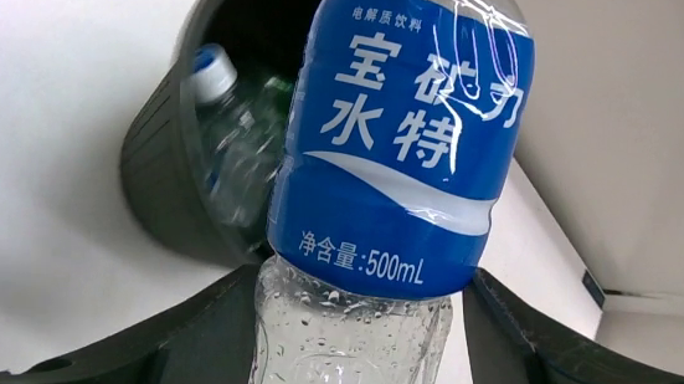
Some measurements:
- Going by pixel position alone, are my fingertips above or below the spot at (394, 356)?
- above
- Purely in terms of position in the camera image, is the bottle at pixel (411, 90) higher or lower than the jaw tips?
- higher
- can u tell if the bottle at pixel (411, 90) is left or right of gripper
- right
